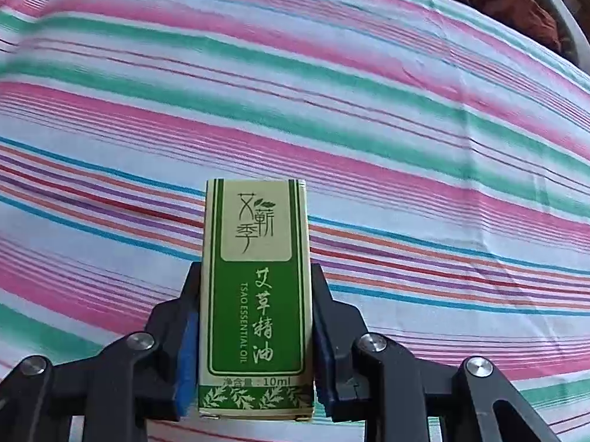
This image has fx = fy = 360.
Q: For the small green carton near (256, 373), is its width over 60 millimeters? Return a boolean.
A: False
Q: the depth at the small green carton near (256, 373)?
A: 8.4 centimeters or so.
